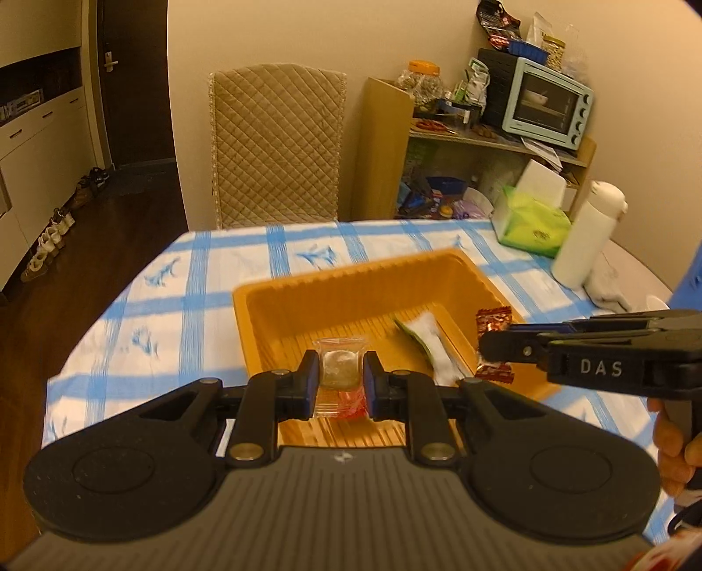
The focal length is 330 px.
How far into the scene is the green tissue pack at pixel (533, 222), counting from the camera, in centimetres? 50.0 centimetres
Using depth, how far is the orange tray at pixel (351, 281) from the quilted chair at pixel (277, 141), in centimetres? 79.8 centimetres
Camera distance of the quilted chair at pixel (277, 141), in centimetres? 97.4 centimetres
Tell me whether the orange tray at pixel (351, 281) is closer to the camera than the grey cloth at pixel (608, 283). Yes
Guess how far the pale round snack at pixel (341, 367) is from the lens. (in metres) 0.139 metres
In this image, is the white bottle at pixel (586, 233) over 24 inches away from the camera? No
